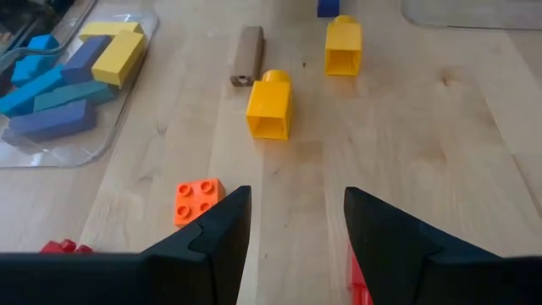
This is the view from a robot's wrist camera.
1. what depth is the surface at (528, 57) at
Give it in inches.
about 9.8 inches
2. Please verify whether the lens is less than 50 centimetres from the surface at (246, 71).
yep
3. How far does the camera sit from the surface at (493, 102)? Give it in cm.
about 22.9 centimetres
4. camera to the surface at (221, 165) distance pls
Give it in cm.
about 22.9 centimetres
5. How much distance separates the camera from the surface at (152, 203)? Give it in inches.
about 8.6 inches
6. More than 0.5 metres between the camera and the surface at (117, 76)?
nope
